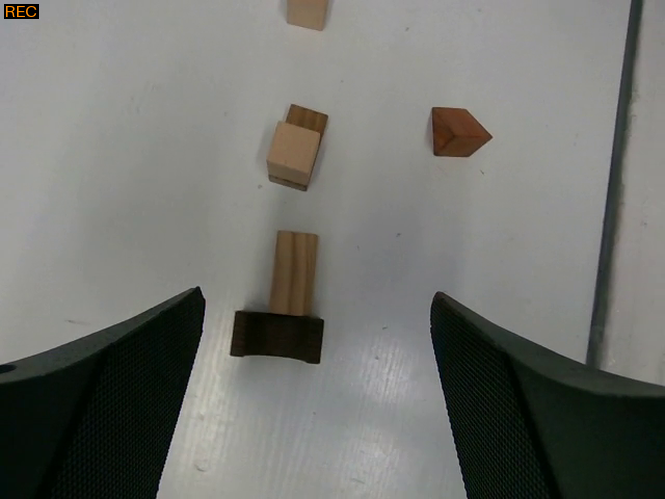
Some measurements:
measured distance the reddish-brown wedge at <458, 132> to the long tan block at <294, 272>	154 mm
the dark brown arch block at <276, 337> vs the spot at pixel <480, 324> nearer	the spot at pixel <480, 324>
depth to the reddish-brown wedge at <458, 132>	290 mm
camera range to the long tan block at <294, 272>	290 mm
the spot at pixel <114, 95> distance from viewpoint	307 mm
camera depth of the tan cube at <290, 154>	270 mm
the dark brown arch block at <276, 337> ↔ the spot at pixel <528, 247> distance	210 mm
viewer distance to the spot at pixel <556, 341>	317 mm
